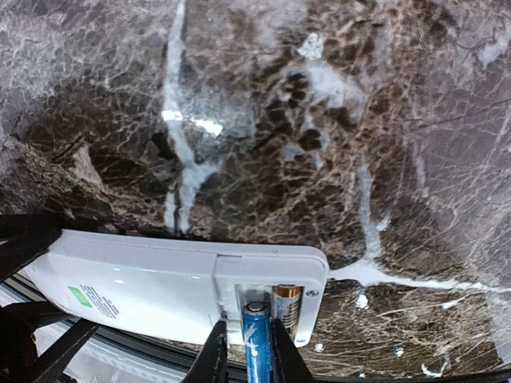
To center the gripper's aim on the blue battery @ column 256, row 311, which vertical direction in the camera picture?
up
Is the target, the gold battery @ column 286, row 297, left or right of where the fingers are?
right
How far should the hand move laterally to line up with the blue battery @ column 256, row 311?
0.1 inches right
